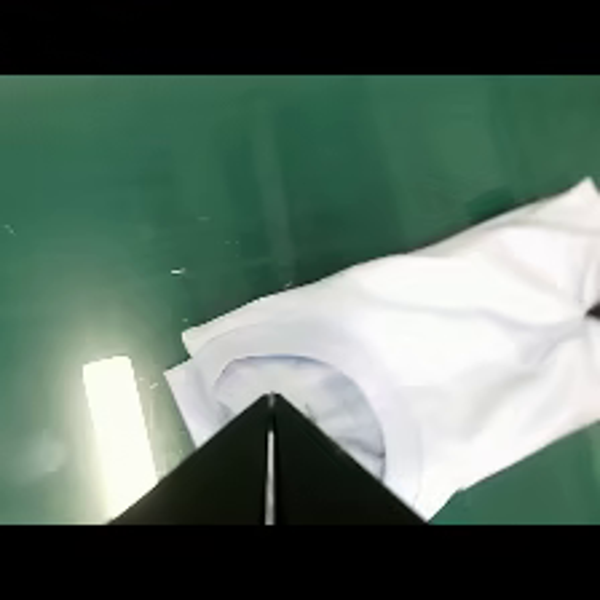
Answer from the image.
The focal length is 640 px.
- How far from the spot at (526, 237) is the spot at (392, 105)?
(a) 42.3 cm (b) 13.5 cm (c) 23.9 cm
- b
- Distance, the spot at (301, 100) to the spot at (143, 330)?
(a) 28.4 cm (b) 14.0 cm (c) 19.9 cm
- c
- Quick one: depth of the spot at (553, 440)?
(a) 44.6 cm (b) 73.9 cm
- a
- Depth estimate for the spot at (395, 397), please.
(a) 22.0 cm (b) 11.4 cm (c) 42.4 cm
- c
